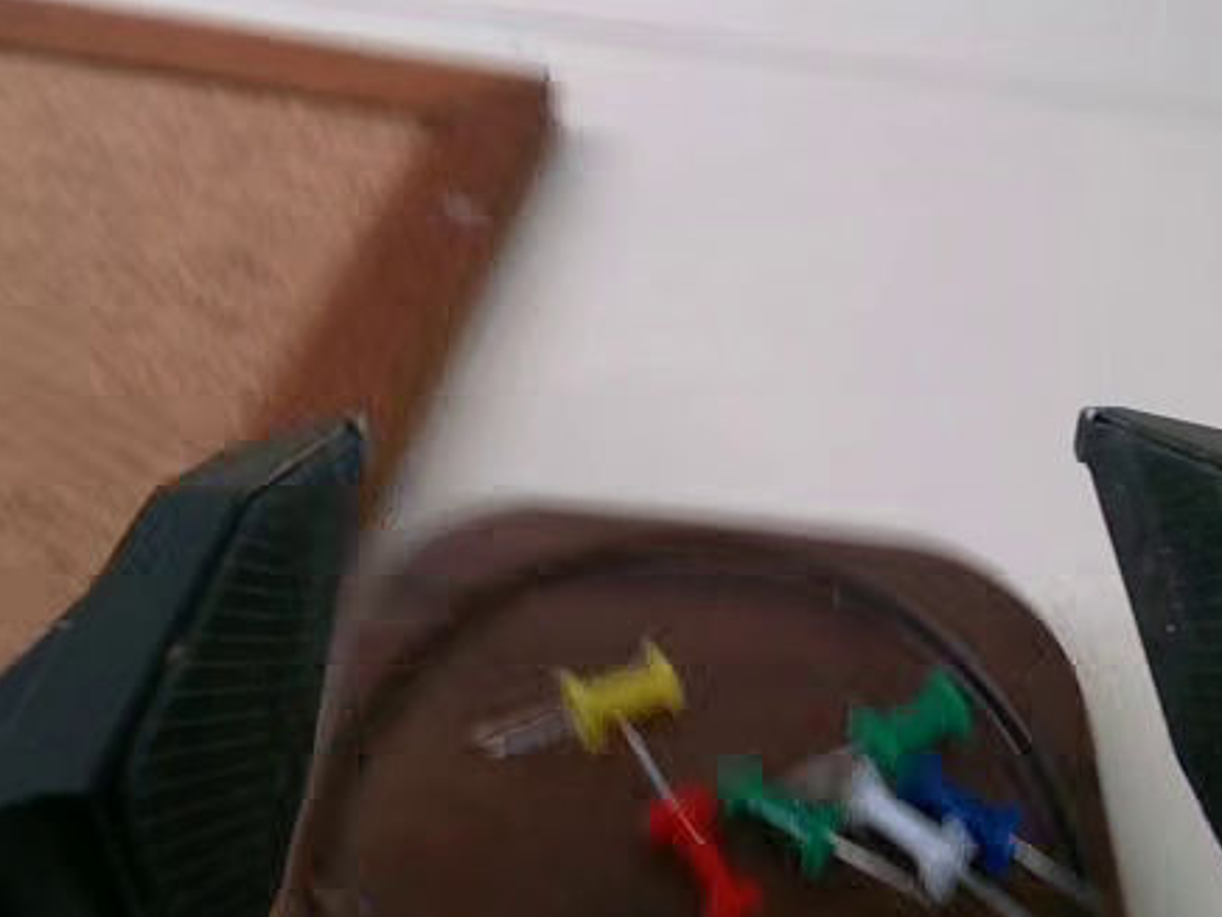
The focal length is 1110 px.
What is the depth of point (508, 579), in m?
0.149
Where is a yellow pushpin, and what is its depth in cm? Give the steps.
Pixel: (643, 688)
Edge pixels: (491, 755), (671, 665)
Apparent size = √((671 - 491)² + (755 - 665)²) = 201 px
Physical size ≈ 2.5 cm
Depth = focal length × physical size / apparent size = 1110 × 2.5 / 201 = 13.8 cm
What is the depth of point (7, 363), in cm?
16.6
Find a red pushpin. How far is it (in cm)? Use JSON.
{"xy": [679, 825], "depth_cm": 13.2}
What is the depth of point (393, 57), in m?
0.218
